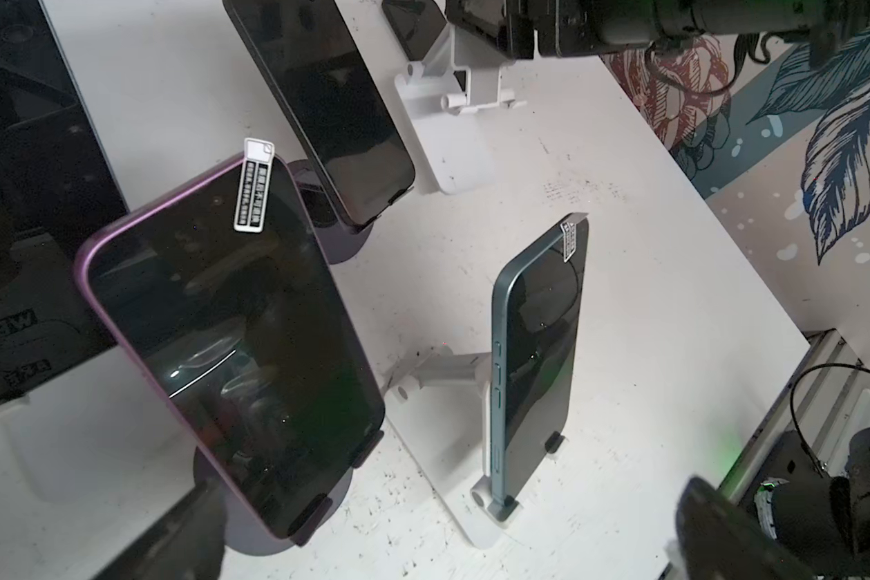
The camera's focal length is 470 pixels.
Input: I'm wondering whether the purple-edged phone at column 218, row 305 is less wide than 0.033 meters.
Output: Nope
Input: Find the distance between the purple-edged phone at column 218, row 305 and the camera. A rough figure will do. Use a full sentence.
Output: The camera depth at the purple-edged phone at column 218, row 305 is 0.16 meters.
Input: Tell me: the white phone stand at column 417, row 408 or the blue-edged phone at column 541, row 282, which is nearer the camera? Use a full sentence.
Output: The nearer to the camera, of the white phone stand at column 417, row 408 and the blue-edged phone at column 541, row 282, is the blue-edged phone.
